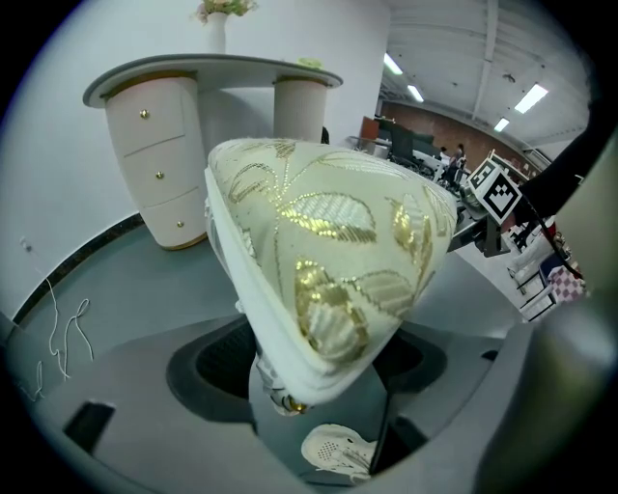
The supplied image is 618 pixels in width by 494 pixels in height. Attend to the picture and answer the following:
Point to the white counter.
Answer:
(212,72)

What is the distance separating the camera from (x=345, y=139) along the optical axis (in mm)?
1161

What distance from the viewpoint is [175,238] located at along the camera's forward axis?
0.725 m
